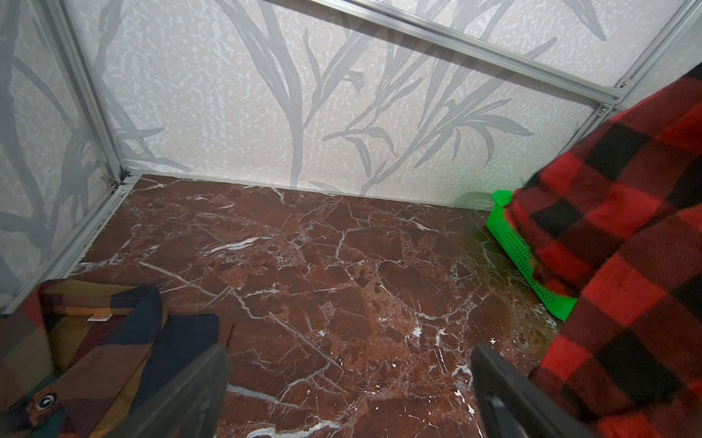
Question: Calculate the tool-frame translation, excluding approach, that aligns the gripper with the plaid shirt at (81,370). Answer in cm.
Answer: 28.7 cm left, 16.8 cm down

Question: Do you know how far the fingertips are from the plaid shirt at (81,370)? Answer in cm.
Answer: roughly 35.0 cm

